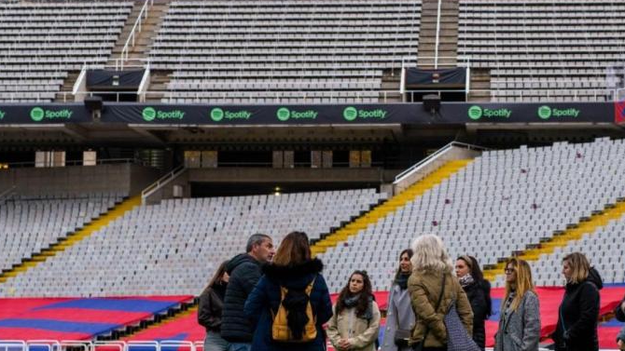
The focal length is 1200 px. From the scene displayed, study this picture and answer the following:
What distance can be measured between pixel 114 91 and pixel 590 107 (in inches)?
635

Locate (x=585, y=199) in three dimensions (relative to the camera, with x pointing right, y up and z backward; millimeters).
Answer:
(7121, -634, -31090)

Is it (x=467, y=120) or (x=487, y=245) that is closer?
(x=487, y=245)

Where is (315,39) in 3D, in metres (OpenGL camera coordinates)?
(0.12, 4.88, -42.91)

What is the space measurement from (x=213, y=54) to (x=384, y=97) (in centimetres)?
715

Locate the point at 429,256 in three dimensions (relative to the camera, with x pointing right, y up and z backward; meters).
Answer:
(0.84, -0.58, -8.61)

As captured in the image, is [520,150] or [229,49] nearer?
[520,150]

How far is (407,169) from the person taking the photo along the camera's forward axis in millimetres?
38707

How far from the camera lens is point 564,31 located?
1662 inches

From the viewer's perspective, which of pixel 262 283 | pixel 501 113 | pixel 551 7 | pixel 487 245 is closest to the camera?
pixel 262 283

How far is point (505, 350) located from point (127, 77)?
32198mm

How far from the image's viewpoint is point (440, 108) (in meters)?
37.0

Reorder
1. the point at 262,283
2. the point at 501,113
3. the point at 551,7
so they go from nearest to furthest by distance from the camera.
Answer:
the point at 262,283, the point at 501,113, the point at 551,7

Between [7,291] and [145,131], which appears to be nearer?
[7,291]

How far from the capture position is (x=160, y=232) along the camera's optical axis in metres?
36.0

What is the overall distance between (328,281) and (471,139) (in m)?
11.5

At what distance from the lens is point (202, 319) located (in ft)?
31.3

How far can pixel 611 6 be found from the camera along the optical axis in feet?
142

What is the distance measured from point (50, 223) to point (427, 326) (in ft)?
101

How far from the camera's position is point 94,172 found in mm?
40862

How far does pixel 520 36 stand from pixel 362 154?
7.04m

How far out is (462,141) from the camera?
40.3m

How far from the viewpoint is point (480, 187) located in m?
33.7
